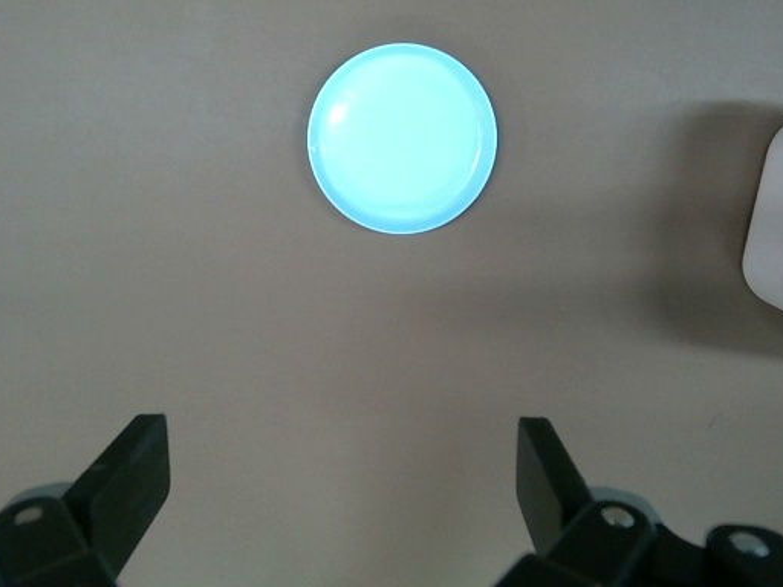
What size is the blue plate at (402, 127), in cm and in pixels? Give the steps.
Real size ≈ 18.4 cm
Opposite edges: (402, 45), (402, 233)
Size in pixels = 233 − 45 = 188 px
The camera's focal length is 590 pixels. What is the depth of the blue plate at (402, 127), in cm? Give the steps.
Depth = focal length × real size ÷ size in pixels = 590 × 18.4 ÷ 188 = 57.7 cm
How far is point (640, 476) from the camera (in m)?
0.649
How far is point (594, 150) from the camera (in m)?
0.601
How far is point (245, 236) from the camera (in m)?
0.614
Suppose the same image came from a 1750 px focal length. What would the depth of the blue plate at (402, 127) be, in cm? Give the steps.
Depth = focal length × real size ÷ size in pixels = 1750 × 18.4 ÷ 188 = 171.3 cm
